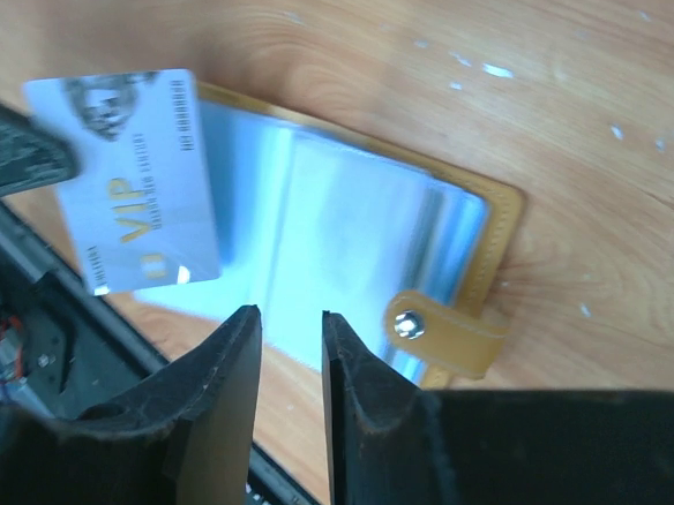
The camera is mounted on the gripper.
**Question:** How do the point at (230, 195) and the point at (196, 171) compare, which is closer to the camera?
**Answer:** The point at (196, 171).

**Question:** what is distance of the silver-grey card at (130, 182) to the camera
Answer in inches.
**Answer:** 6.9 inches.

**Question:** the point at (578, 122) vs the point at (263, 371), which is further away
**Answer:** The point at (263, 371).

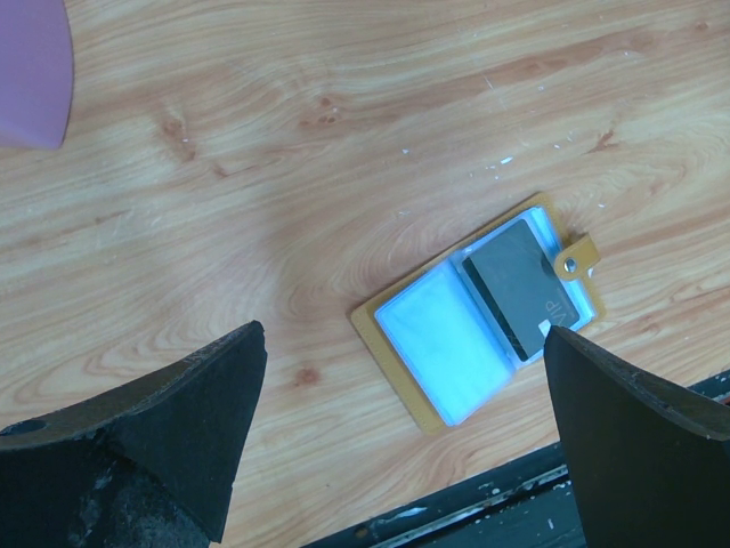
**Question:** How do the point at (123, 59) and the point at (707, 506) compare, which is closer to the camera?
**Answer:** The point at (707, 506).

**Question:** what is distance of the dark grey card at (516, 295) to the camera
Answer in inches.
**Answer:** 12.9 inches.

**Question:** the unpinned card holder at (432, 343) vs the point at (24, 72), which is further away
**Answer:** The unpinned card holder at (432, 343).

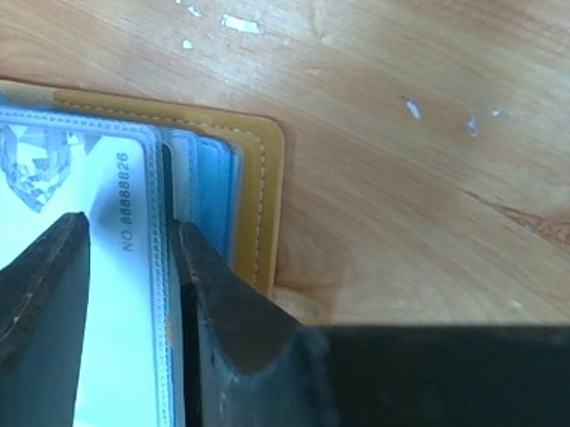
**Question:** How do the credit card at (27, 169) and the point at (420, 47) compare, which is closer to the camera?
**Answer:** The point at (420, 47).

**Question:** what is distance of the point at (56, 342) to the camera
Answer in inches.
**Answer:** 4.1 inches.

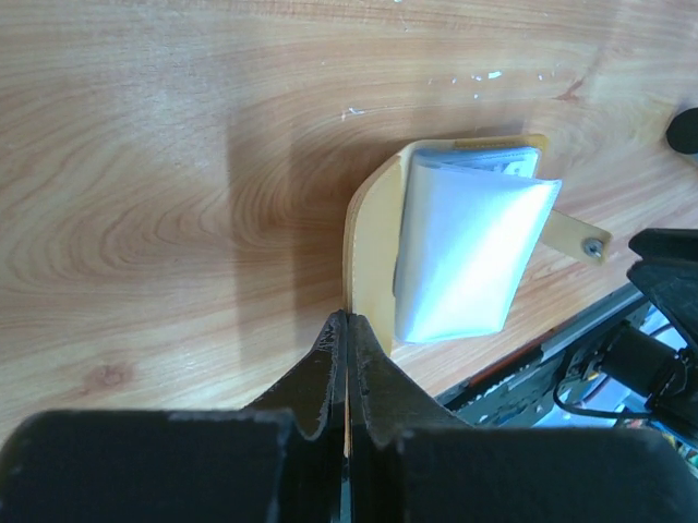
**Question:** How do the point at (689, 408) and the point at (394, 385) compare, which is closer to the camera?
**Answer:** The point at (394, 385).

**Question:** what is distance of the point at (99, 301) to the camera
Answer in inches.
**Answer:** 5.7 inches.

